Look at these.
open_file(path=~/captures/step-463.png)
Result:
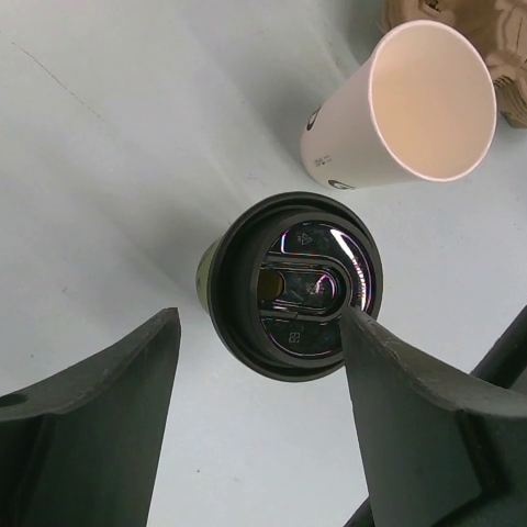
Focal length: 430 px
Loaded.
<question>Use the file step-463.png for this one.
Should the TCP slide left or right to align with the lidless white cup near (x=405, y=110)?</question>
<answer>Right</answer>
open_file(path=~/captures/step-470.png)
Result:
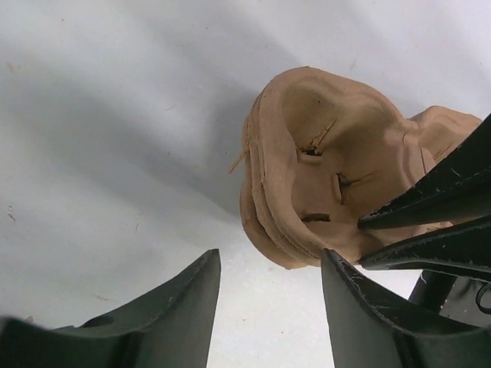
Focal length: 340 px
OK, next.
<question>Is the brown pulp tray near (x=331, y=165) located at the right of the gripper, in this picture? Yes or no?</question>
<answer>Yes</answer>
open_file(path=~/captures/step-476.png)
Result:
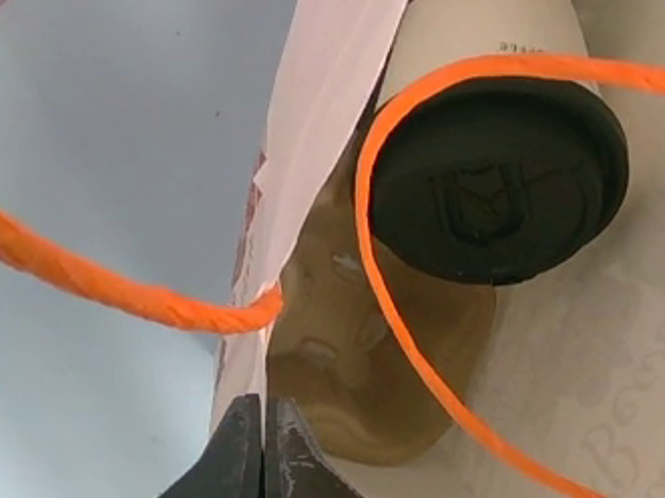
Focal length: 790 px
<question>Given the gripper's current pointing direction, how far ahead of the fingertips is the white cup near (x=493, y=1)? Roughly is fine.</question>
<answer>About 18 centimeters</answer>
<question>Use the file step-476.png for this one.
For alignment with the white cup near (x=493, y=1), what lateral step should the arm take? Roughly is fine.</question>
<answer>8 centimeters to the right</answer>
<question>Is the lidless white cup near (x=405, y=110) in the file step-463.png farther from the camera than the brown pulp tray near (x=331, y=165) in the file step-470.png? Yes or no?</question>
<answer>Yes</answer>
